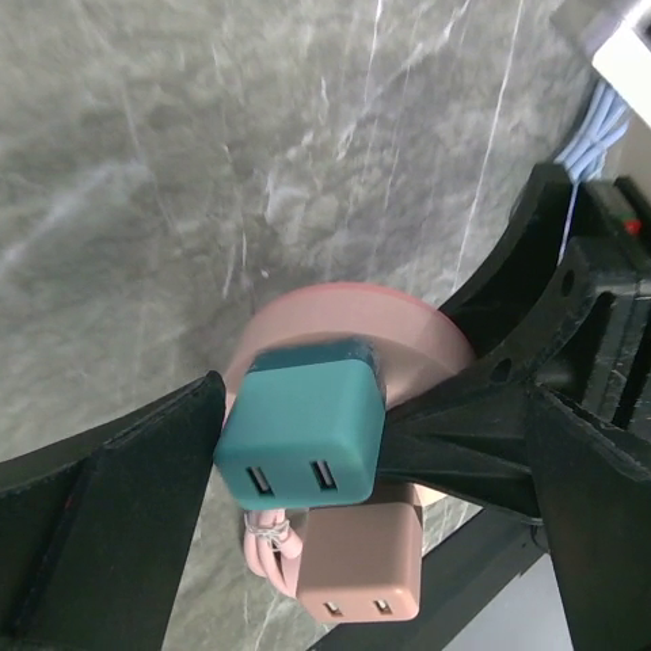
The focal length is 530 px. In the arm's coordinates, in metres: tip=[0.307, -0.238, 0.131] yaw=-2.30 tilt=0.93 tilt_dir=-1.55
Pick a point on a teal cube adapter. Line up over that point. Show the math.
Teal cube adapter: pixel (301, 437)
Where the gripper would land: (192, 310)
Gap right in the image ≈ -0.024 m (measured parallel to the ground, though from here the point appears right of the landing spot)
Gap up in the image ≈ -0.004 m
Image right, in the arm's axes = (cos(yaw), sin(yaw)) = (cos(-2.30), sin(-2.30)) = (-0.666, -0.746)
Image up, in the arm's axes = (-sin(yaw), cos(yaw)) = (0.746, -0.666)
Move = gap right × image right + gap up × image up = -0.024 × (-0.666, -0.746) + (-0.004) × (0.746, -0.666) = (0.013, 0.021) m
Goal = tip + move = (0.307, -0.238) + (0.013, 0.021) = (0.320, -0.217) m
Distance to move = √(0.013² + 0.021²) = 0.025 m
Lined up to begin with (within 0.02 m)? 0.025 ≥ 0.02, so no
